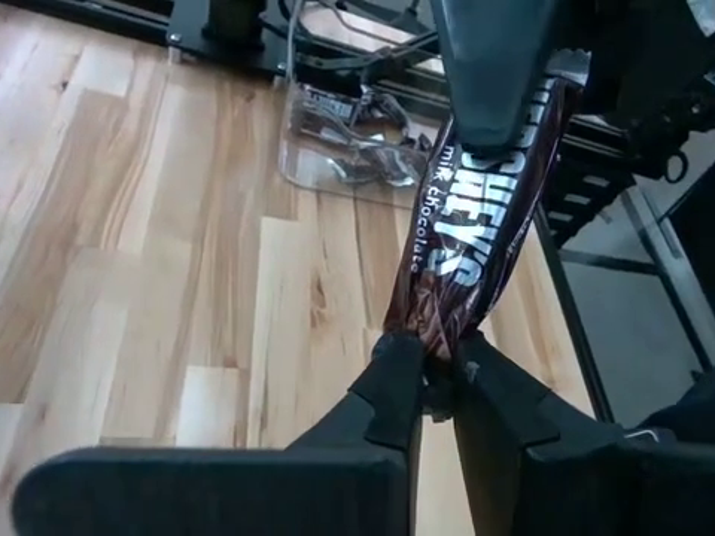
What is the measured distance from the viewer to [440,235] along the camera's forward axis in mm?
107

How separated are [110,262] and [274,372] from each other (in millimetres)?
147

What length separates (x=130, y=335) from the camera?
347mm

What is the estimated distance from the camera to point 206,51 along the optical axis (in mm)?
506

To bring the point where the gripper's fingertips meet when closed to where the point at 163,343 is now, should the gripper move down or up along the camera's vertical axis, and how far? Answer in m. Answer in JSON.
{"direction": "down", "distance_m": 0.033}

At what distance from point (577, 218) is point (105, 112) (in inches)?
26.52

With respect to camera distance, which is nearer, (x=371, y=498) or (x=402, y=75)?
(x=371, y=498)

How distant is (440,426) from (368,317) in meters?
0.107

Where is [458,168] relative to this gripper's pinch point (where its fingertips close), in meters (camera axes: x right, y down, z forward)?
(0.005, -0.042, 0.000)

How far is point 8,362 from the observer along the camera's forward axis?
1.031ft

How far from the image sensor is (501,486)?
65 mm

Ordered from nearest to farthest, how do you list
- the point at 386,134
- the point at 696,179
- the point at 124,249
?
the point at 124,249 < the point at 386,134 < the point at 696,179

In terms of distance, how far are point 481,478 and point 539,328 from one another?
1.419 feet

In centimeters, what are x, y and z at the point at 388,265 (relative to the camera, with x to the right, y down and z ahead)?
(3.0, -0.2, 45.5)

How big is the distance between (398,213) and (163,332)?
9.91 inches

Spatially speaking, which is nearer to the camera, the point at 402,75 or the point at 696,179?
the point at 402,75

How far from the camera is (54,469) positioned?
0.036m

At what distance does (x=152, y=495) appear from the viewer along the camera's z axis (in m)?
0.036

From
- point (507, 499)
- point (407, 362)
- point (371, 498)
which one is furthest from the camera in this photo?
point (407, 362)

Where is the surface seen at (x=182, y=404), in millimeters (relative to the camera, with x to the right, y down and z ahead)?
(-117, 92, 332)

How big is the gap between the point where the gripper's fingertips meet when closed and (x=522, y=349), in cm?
37.5

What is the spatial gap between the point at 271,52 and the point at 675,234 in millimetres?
2307

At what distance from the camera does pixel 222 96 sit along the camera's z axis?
508mm

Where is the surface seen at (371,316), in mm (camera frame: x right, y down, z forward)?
(13, 42, 419)

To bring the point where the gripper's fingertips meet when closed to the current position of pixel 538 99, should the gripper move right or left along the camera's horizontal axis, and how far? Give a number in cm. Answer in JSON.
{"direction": "right", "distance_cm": 2.3}

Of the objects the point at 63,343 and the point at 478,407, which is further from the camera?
the point at 63,343

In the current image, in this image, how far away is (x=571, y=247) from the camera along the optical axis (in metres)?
1.970
